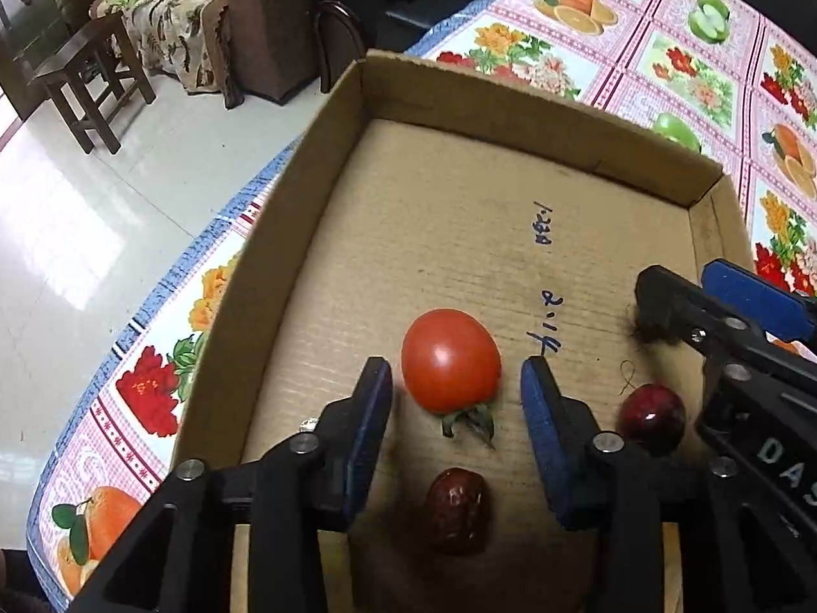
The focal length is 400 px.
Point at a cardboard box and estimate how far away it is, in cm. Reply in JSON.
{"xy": [411, 101], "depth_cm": 18.3}
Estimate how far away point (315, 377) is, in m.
0.13
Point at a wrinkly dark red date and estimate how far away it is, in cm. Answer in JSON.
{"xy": [457, 509], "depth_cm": 10.5}
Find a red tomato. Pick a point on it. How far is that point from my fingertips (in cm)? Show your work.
Where the fingertips would meet: at (454, 368), depth: about 13.1 cm
Red tomato: at (451, 361), depth: about 11.6 cm
Ahead = object depth - fingertip depth = 11.6 - 13.1 = -1.5 cm
Right of the fingertips: about -0.1 cm
Down from the fingertips: about -0.6 cm
Straight-line distance = sqrt(ahead^2 + right^2 + down^2) = sqrt((-1.5)^2 + (-0.1)^2 + (-0.6)^2) = 1.6 cm
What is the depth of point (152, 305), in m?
0.14
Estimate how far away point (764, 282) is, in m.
0.12
